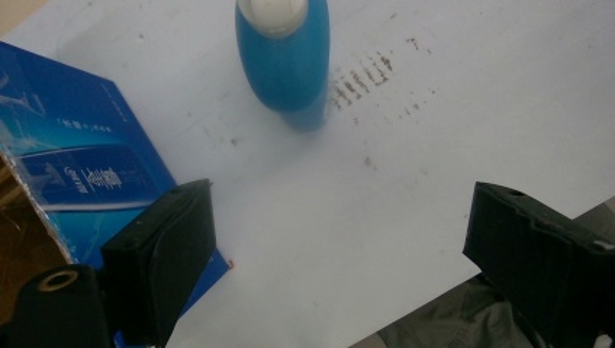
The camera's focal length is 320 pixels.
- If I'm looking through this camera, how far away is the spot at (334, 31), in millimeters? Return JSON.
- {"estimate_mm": 328}
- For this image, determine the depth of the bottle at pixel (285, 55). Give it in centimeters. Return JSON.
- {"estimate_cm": 16.1}
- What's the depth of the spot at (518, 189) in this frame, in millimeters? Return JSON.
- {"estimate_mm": 322}
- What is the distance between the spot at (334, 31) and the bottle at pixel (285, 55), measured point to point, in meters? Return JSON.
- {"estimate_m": 0.193}
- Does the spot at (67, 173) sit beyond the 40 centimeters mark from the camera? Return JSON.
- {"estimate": false}
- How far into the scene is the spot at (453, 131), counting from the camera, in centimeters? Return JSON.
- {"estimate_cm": 32.3}
